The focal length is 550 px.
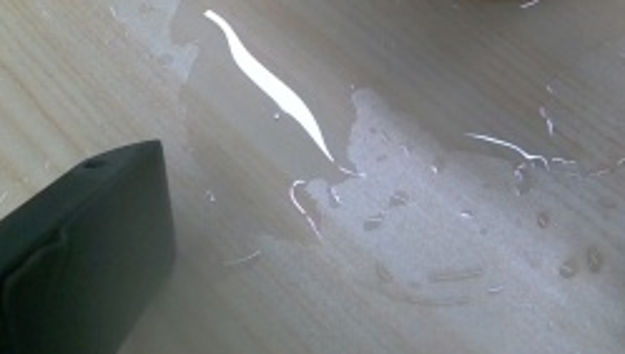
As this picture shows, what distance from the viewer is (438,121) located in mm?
105

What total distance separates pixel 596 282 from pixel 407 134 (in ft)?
0.141

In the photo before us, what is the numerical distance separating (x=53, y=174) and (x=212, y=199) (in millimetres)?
32

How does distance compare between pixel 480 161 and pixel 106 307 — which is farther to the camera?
pixel 480 161

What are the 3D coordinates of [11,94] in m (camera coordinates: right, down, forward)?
(-0.062, -0.018, 0.121)

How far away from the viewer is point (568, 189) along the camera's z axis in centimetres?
9.7

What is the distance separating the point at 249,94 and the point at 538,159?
0.059 m

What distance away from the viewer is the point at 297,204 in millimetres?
103

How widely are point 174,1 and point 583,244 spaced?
10.0 cm

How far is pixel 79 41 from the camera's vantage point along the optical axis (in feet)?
0.407

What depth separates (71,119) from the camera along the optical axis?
0.382 ft

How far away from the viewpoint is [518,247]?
94mm

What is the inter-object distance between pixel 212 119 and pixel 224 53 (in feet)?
0.051

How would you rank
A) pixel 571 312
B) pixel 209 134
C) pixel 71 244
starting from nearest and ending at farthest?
pixel 71 244, pixel 571 312, pixel 209 134

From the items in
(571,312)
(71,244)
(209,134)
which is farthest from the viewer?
(209,134)

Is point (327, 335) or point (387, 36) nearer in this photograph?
point (327, 335)

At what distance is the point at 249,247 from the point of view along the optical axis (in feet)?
0.333

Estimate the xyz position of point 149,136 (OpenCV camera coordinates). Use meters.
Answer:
(-0.032, -0.008, 0.113)

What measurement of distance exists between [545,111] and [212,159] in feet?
0.217

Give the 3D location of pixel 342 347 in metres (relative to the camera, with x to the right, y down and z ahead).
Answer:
(0.005, 0.028, 0.093)

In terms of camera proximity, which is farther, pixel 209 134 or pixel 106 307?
pixel 209 134

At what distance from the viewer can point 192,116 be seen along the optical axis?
11.3 cm

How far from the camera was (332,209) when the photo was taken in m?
0.102
